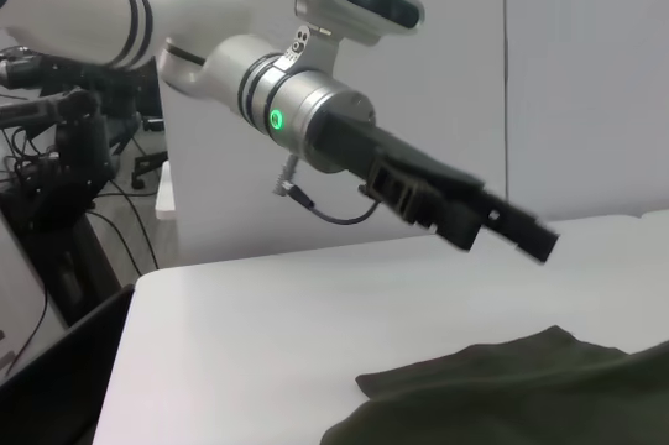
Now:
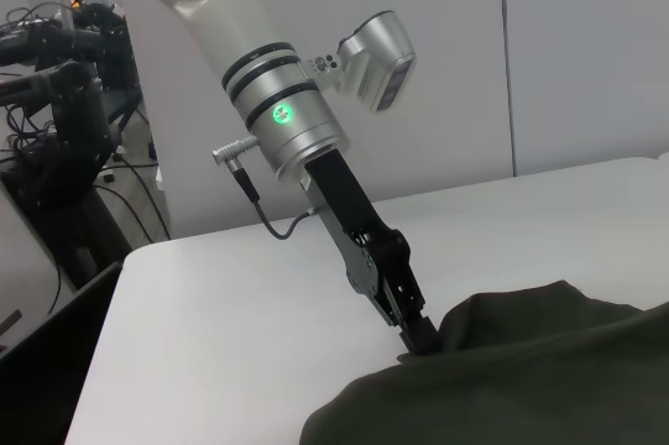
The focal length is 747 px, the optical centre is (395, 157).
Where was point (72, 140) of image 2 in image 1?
[73, 165]
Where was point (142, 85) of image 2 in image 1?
[166, 118]
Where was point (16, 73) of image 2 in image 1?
[22, 97]
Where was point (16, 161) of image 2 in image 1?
[12, 182]
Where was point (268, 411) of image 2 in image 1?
[285, 427]
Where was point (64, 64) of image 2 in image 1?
[72, 92]
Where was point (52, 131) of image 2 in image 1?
[54, 155]
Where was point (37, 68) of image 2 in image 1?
[42, 93]
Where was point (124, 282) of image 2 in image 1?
[138, 303]
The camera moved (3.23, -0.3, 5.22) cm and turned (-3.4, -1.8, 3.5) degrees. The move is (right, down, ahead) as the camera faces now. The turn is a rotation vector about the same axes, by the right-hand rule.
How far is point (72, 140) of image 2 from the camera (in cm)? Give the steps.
In image 1: (73, 165)
Lens distortion: small
Corrected for the turn = (73, 165) rotated by (3.4, 1.8, -3.5) degrees = (100, 140)
Parallax in x = 100 - 72 = 28 px
Pixels from centre = 100 - 395 = -295 px
Depth = (focal length * move right - pixels from centre * move ahead) / parallax = (747 * 3.23 - (-295) * 5.22) / 28 = (2412.81 - (-1539.9)) / 28 = 3952.71 / 28 = 141.2 cm
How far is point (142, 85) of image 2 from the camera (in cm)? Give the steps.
In image 1: (166, 118)
Lens distortion: small
Corrected for the turn = (166, 118) rotated by (3.4, 1.8, -3.5) degrees = (187, 87)
Parallax in x = 187 - 142 = 45 px
Pixels from centre = 187 - 395 = -208 px
Depth = (focal length * move right - pixels from centre * move ahead) / parallax = (747 * 3.23 - (-208) * 5.22) / 45 = (2412.81 - (-1085.76)) / 45 = 3498.57 / 45 = 77.7 cm
